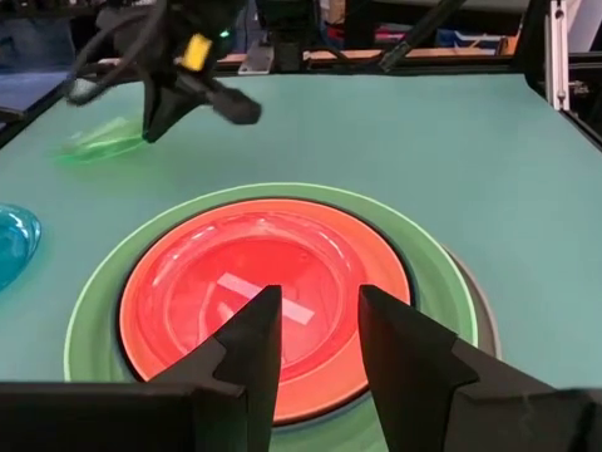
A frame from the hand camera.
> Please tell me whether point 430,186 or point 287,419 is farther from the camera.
Point 430,186, I'd say.
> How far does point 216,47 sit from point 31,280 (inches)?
My estimate is 10 in.
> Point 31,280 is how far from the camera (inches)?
Depth: 13 in.
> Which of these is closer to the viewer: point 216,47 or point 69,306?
That's point 69,306.
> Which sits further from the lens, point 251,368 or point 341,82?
point 341,82
